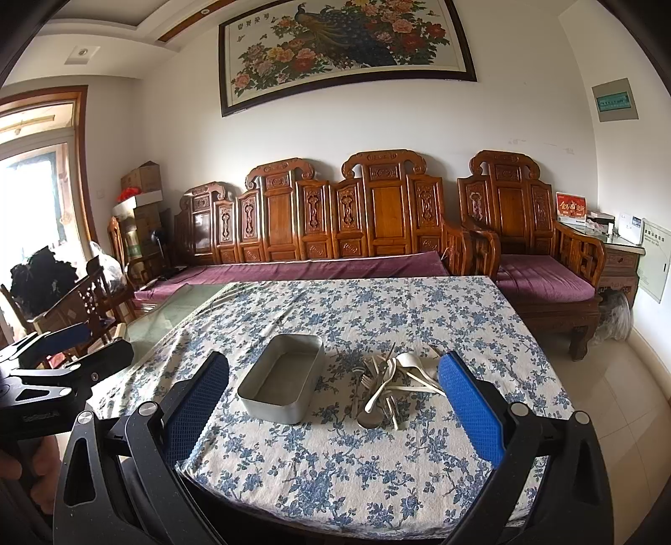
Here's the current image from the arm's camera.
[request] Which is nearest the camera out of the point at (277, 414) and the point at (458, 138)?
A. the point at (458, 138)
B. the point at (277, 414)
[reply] B
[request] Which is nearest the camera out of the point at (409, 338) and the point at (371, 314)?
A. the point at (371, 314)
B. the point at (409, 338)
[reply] B
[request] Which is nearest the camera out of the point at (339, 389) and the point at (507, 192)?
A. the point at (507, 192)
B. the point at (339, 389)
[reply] B
